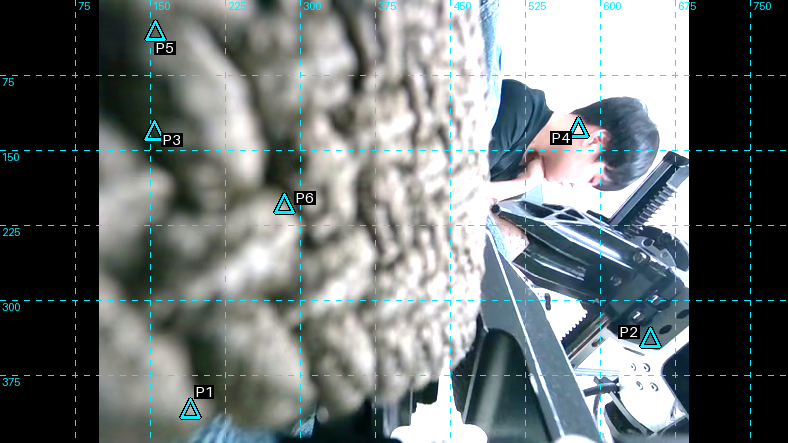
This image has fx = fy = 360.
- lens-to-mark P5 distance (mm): 37
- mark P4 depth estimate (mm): 897
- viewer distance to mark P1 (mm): 44
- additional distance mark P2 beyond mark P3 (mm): 106
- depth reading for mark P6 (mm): 46
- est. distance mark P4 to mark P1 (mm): 1013
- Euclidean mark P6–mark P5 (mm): 22
